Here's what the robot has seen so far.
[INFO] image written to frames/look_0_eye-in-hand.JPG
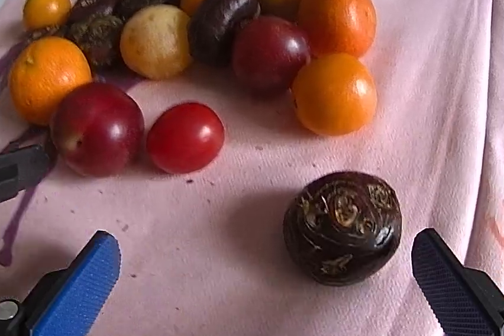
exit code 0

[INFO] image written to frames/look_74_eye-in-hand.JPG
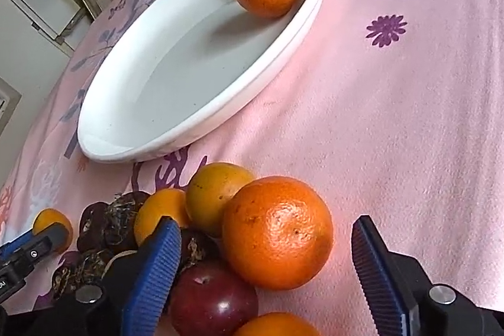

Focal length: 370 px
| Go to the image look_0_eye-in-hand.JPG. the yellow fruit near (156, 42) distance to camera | 17.2 centimetres |
